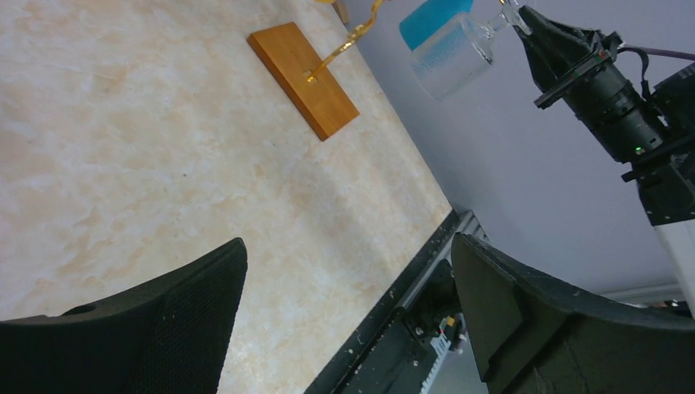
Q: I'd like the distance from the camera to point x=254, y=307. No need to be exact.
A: 17in
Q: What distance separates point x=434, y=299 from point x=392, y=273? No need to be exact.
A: 4in
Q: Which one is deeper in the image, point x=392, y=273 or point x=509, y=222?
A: point x=509, y=222
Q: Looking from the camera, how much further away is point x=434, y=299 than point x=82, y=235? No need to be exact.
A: 12in
